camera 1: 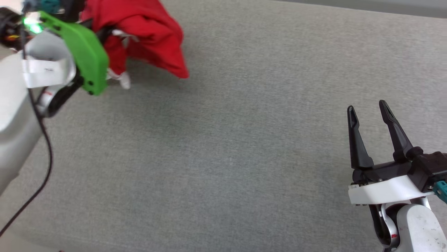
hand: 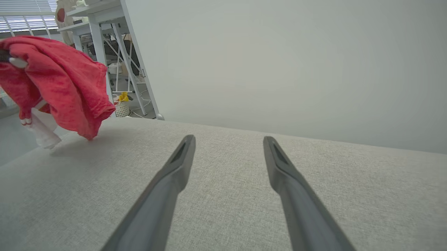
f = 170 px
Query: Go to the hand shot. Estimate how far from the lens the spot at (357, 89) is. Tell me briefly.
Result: Close to 423 mm.
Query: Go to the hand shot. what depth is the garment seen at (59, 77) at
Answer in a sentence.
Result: I'd estimate 248 mm.
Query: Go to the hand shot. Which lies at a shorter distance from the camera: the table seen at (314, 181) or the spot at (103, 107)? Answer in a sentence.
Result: The table seen at (314, 181) is closer.
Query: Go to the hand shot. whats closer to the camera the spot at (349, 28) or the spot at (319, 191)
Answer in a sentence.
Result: That's the spot at (319, 191).
